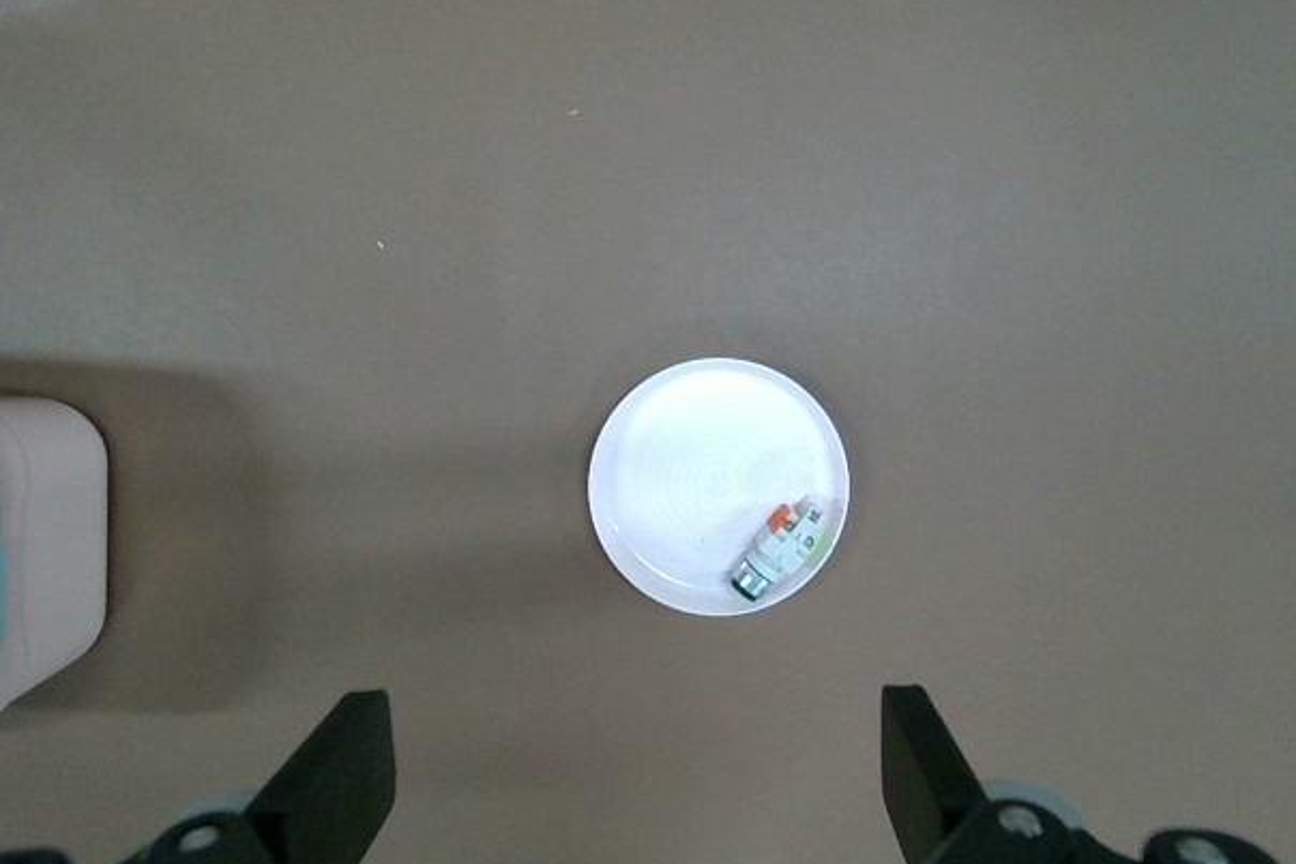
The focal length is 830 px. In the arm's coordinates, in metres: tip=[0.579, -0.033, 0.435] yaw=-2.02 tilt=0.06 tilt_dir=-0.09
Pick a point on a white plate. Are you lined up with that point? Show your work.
White plate: pixel (717, 442)
Where the gripper would land: (684, 449)
Gap right in the picture ≈ 0.023 m
Gap up in the picture ≈ 0.005 m
Picture right, in the arm's axes = (cos(yaw), sin(yaw)) = (cos(-2.02), sin(-2.02)) = (-0.434, -0.901)
Picture up, in the arm's axes = (-sin(yaw), cos(yaw)) = (0.901, -0.434)
Move = gap right × picture right + gap up × picture up = 0.023 × (-0.434, -0.901) + 0.005 × (0.901, -0.434) = (-0.005, -0.023) m
Goal = tip + move = (0.579, -0.033) + (-0.005, -0.023) = (0.574, -0.056) m
Length of the move = √((-0.005)² + (-0.023)²) = 0.024 m
Lined up (within 0.02 m)? 0.024 ≥ 0.02, so no
